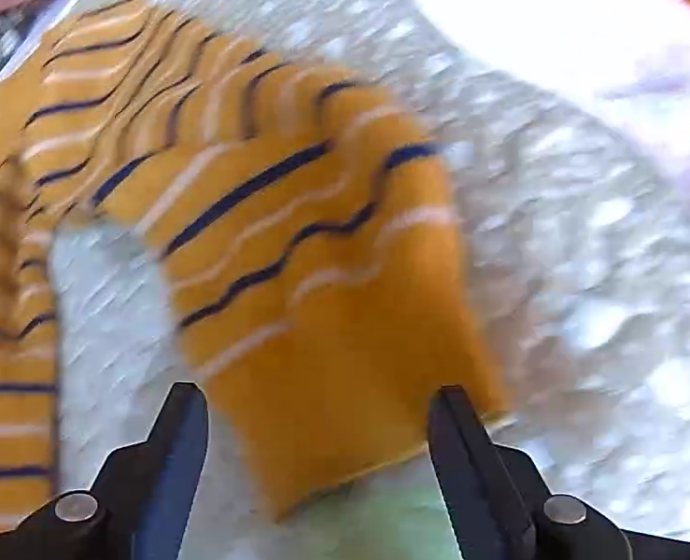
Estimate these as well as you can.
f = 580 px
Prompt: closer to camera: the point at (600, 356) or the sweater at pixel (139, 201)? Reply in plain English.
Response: The nearer one is the point at (600, 356).

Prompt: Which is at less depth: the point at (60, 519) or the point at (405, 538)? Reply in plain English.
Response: The point at (60, 519).

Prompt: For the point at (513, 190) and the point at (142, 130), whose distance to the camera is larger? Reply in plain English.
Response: Looks like the point at (142, 130).

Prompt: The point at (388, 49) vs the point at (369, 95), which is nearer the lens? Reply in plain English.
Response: Pretty sure it's the point at (369, 95).

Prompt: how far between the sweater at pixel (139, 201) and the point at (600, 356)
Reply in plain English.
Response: It comes to 0.183 m.

